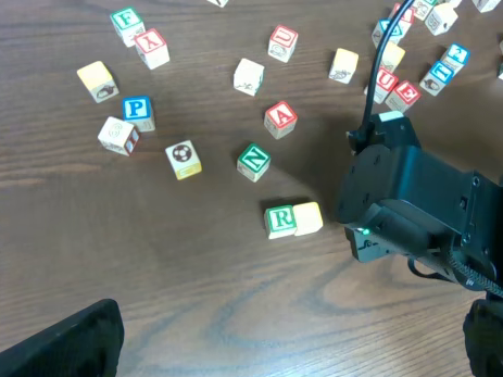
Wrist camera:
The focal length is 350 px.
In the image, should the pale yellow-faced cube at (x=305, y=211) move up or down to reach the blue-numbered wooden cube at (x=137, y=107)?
up
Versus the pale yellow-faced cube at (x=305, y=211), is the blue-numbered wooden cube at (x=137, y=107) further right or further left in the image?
left
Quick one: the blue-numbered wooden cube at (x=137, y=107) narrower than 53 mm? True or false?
true
